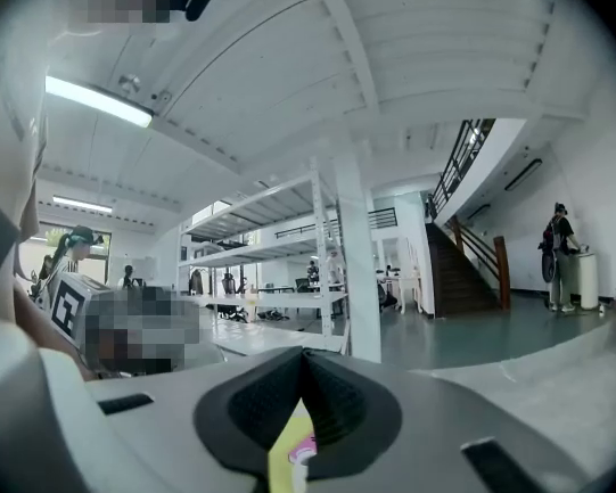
* **pixel <354, 266> z-depth (feet):** 4.5
* **proximity winner pixel <410, 328> vs pixel <288, 131>:** pixel <288, 131>
* **pixel <393, 321> z-depth (feet):** 9.2
* **farther of pixel <402, 169> and pixel <257, 165>:** pixel <402, 169>
* **pixel <416, 335> distance to camera (feet):** 6.5
* **line length pixel <288, 131> to pixel <393, 321> (feet):** 11.3
